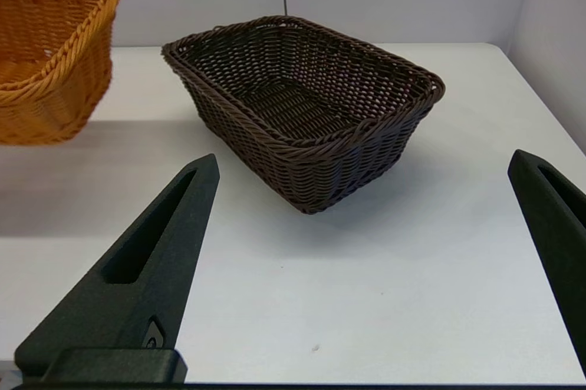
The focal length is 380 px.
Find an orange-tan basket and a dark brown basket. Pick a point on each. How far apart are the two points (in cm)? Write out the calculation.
Orange-tan basket: at (27, 65), depth ≈ 46.8 cm
Dark brown basket: at (303, 101), depth ≈ 53.2 cm
Offset in the image plane ≈ 34.0 cm
Depth offset = 53.2 − 46.8 = 6.4 cm
Total distance = √(offset in the image plane² + depth offset²) = √(34.0² + 6.4²) = 34.6 cm
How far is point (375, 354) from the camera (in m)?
0.276
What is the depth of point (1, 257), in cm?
35.4
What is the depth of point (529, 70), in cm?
62.3
